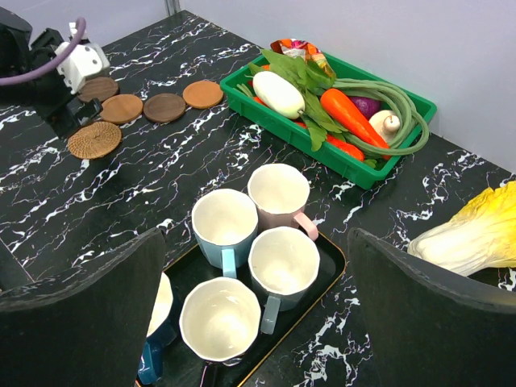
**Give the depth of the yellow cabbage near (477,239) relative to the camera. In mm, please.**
About 431 mm.

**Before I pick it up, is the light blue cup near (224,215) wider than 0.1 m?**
No.

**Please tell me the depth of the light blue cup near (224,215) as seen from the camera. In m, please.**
About 0.420 m.

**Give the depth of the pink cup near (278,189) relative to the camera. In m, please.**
About 0.445 m.

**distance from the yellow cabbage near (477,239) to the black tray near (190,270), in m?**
About 0.408 m.

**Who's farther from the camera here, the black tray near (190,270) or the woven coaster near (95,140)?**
The woven coaster.

